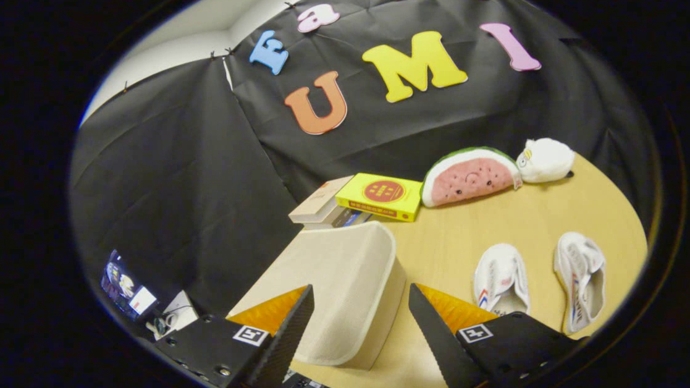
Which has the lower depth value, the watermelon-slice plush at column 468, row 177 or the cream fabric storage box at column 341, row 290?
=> the cream fabric storage box
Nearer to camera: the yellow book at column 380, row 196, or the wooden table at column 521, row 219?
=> the wooden table
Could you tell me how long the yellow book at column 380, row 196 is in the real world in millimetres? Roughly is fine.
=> 267 millimeters
